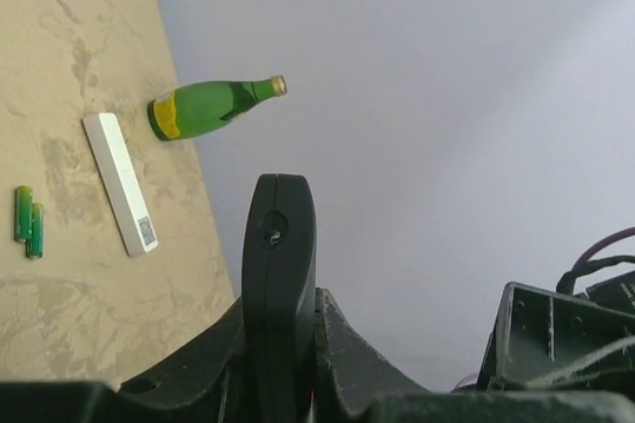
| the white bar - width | 33 millimetres. |
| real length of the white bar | 147 millimetres. |
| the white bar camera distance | 463 millimetres. |
